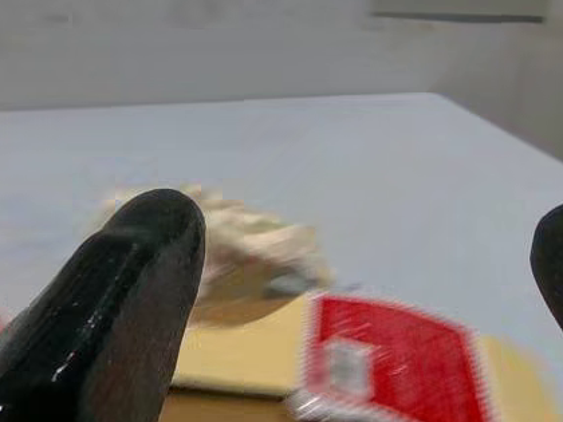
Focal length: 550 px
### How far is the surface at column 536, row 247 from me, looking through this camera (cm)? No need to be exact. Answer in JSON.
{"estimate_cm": 10}

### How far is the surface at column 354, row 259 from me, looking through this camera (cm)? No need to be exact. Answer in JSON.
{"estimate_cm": 38}

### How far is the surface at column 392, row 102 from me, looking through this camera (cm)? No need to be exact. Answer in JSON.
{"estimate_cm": 82}

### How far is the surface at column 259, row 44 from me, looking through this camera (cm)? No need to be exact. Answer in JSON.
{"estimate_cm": 83}

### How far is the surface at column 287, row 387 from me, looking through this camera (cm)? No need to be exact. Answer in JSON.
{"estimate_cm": 21}

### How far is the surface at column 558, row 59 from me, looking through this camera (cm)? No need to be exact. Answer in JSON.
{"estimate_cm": 89}

